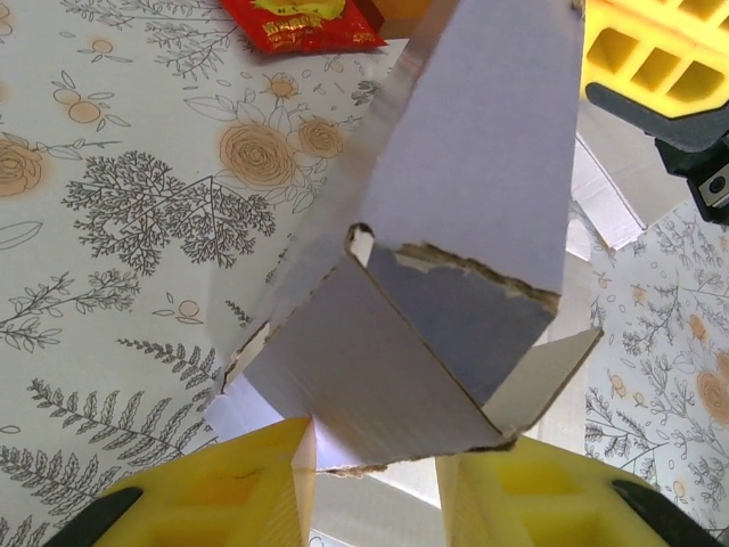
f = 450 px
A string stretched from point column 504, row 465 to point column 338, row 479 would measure 13 cm.
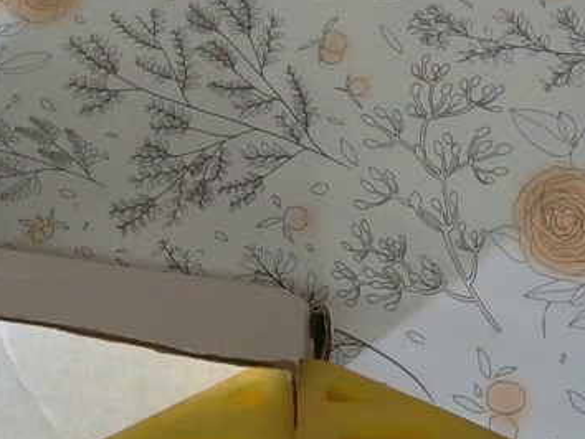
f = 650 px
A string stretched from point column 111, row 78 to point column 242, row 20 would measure 6 cm.
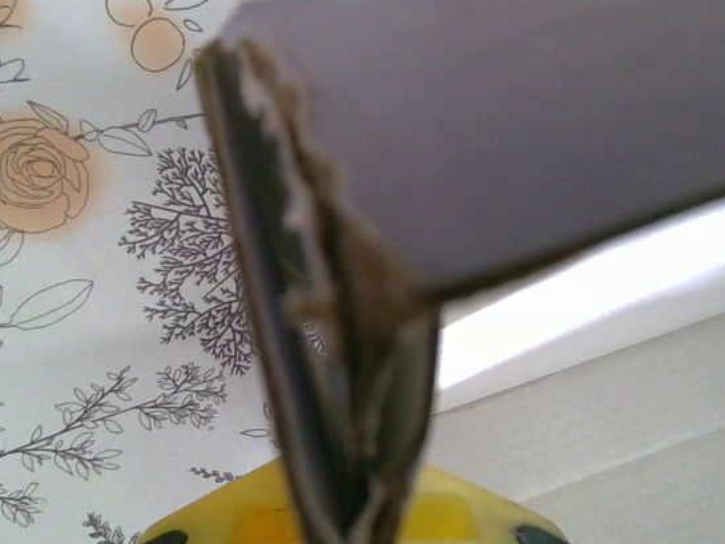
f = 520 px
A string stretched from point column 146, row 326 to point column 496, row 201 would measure 9 cm.
